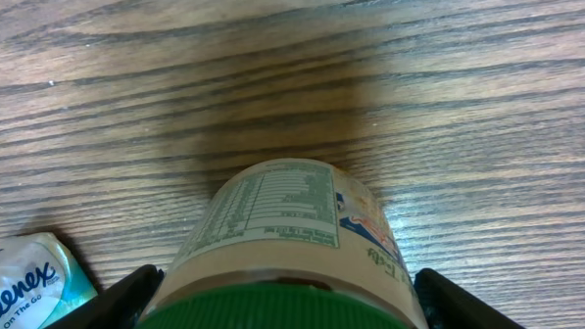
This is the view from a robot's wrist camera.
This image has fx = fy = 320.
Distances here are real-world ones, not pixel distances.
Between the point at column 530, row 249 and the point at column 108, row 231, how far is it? About 6.5 in.
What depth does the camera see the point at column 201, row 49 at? I'd estimate 3.9 in.
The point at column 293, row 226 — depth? Looks like 2.8 in.
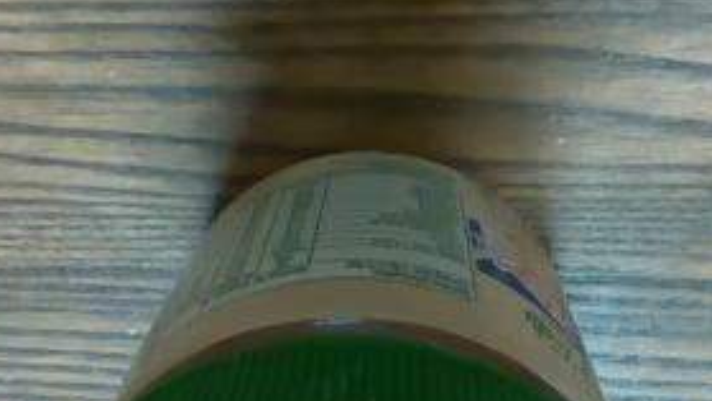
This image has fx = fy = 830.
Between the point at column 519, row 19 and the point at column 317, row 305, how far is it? About 2.7 in.
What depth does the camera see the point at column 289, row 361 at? I'd estimate 3.1 in.
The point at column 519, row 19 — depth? Looks like 5.2 in.
